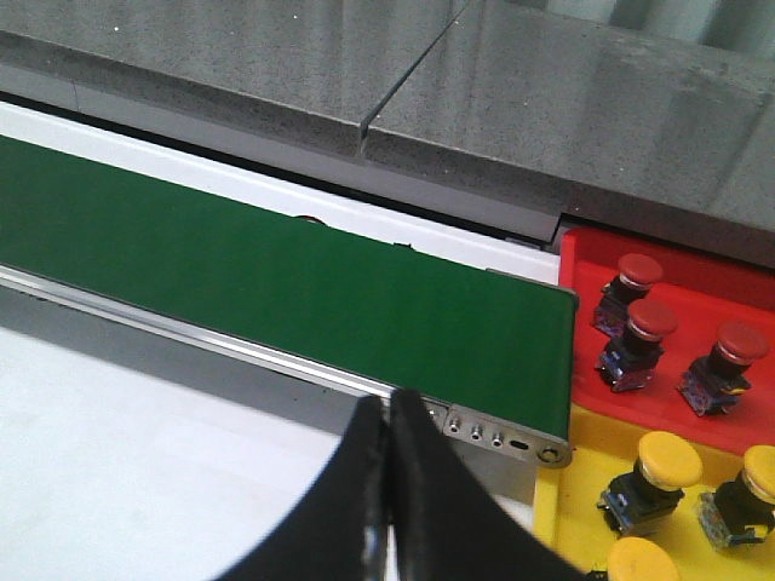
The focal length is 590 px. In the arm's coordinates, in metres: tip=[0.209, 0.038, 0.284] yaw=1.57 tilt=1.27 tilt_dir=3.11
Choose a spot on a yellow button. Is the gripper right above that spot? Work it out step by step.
Yellow button: pixel (671, 462)
Spot straight below the gripper: below the picture
Gap right in the picture ≈ 0.188 m
Gap up in the picture ≈ 0.145 m
Picture right, in the arm's axes = (cos(yaw), sin(yaw)) = (cos(1.57), sin(1.57)) = (0.001, 1.000)
Picture up, in the arm's axes = (-sin(yaw), cos(yaw)) = (-1.000, 0.001)
Move = gap right × picture right + gap up × picture up = 0.188 × (0.001, 1.000) + 0.145 × (-1.000, 0.001) = (-0.145, 0.188) m
Goal = tip + move = (0.209, 0.038) + (-0.145, 0.188) = (0.064, 0.226) m
Distance to move = √((-0.145)² + 0.188²) = 0.237 m
Lined up (within 0.02 m)? 0.237 ≥ 0.02, so no
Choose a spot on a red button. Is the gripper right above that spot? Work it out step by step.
Red button: pixel (652, 317)
Spot straight below the gripper: below the picture
Gap right in the picture ≈ 0.222 m
Gap up in the picture ≈ 0.275 m
Picture right, in the arm's axes = (cos(yaw), sin(yaw)) = (cos(1.57), sin(1.57)) = (0.001, 1.000)
Picture up, in the arm's axes = (-sin(yaw), cos(yaw)) = (-1.000, 0.001)
Move = gap right × picture right + gap up × picture up = 0.222 × (0.001, 1.000) + 0.275 × (-1.000, 0.001) = (-0.275, 0.222) m
Goal = tip + move = (0.209, 0.038) + (-0.275, 0.222) = (-0.066, 0.260) m
Distance to move = √((-0.275)² + 0.222²) = 0.353 m
Lined up (within 0.02 m)? 0.353 ≥ 0.02, so no
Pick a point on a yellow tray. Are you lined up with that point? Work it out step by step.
Yellow tray: pixel (569, 523)
Spot straight below the gripper: below the picture
Gap right in the picture ≈ 0.147 m
Gap up in the picture ≈ 0.147 m
Picture right, in the arm's axes = (cos(yaw), sin(yaw)) = (cos(1.57), sin(1.57)) = (0.001, 1.000)
Picture up, in the arm's axes = (-sin(yaw), cos(yaw)) = (-1.000, 0.001)
Move = gap right × picture right + gap up × picture up = 0.147 × (0.001, 1.000) + 0.147 × (-1.000, 0.001) = (-0.147, 0.147) m
Goal = tip + move = (0.209, 0.038) + (-0.147, 0.147) = (0.062, 0.185) m
Distance to move = √((-0.147)² + 0.147²) = 0.208 m
Lined up (within 0.02 m)? 0.208 ≥ 0.02, so no
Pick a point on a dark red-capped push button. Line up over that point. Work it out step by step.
Dark red-capped push button: pixel (744, 345)
Spot straight below the gripper: below the picture
Gap right in the picture ≈ 0.286 m
Gap up in the picture ≈ 0.253 m
Picture right, in the arm's axes = (cos(yaw), sin(yaw)) = (cos(1.57), sin(1.57)) = (0.001, 1.000)
Picture up, in the arm's axes = (-sin(yaw), cos(yaw)) = (-1.000, 0.001)
Move = gap right × picture right + gap up × picture up = 0.286 × (0.001, 1.000) + 0.253 × (-1.000, 0.001) = (-0.253, 0.286) m
Goal = tip + move = (0.209, 0.038) + (-0.253, 0.286) = (-0.044, 0.324) m
Distance to move = √((-0.253)² + 0.286²) = 0.382 m
Lined up before the move (within 0.02 m)? 0.382 ≥ 0.02, so no
